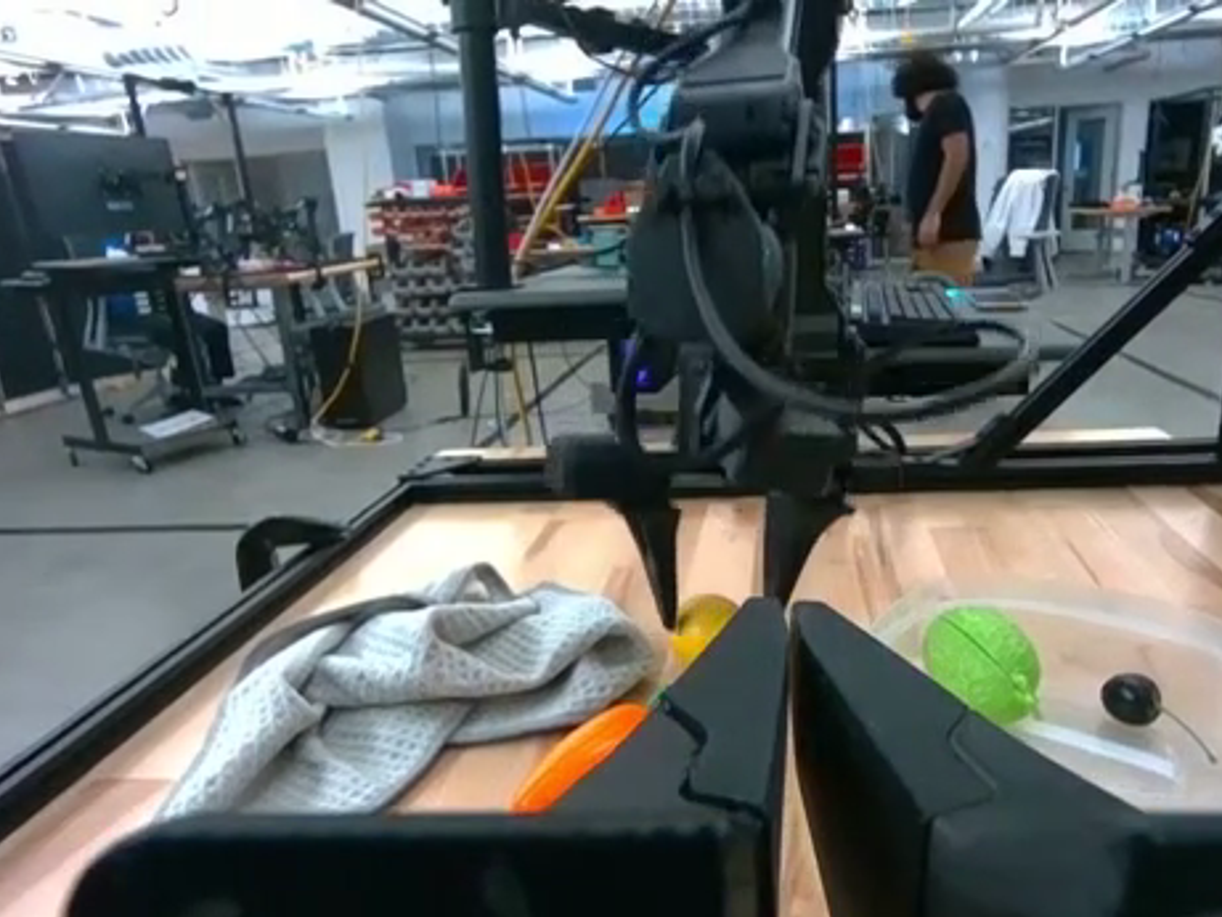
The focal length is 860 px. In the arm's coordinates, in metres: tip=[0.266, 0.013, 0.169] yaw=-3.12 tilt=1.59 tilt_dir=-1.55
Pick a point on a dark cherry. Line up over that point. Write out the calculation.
Dark cherry: pixel (1133, 701)
Where the gripper would land: below the picture
Offset right in the picture ≈ 0.173 m
Offset up in the picture ≈ 0.243 m
Picture right, in the arm's axes = (cos(yaw), sin(yaw)) = (cos(-3.12), sin(-3.12)) = (-1.000, -0.022)
Picture up, in the arm's axes = (-sin(yaw), cos(yaw)) = (0.022, -1.000)
Move = offset right · picture right + offset up · picture up = 0.173 · (-1.000, -0.022) + 0.243 · (0.022, -1.000) = (-0.168, -0.247) m
Target = tip + move = (0.266, 0.013) + (-0.168, -0.247) = (0.098, -0.234) m
Distance to move = √((-0.168)² + (-0.247)²) = 0.299 m
Lined up already (within 0.02 m)? 0.299 ≥ 0.02, so no
